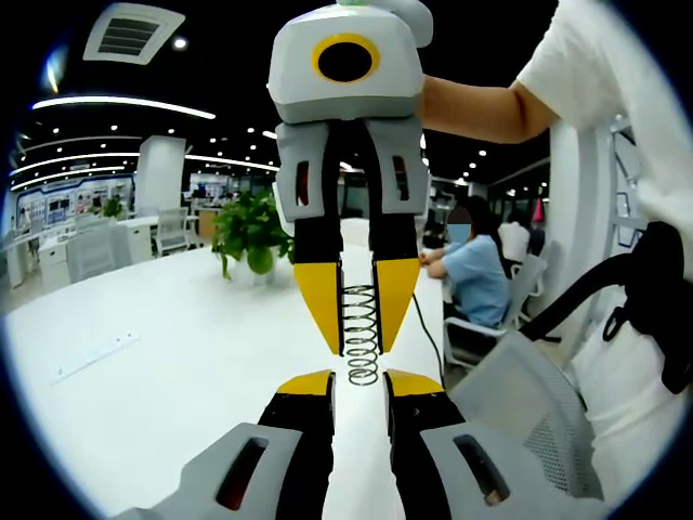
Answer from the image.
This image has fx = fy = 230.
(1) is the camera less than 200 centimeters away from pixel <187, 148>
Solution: no
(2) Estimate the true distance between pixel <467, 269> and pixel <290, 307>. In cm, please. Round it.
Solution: About 75 centimeters, straight-line.
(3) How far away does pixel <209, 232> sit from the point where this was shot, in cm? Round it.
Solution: Its depth is about 381 centimeters.
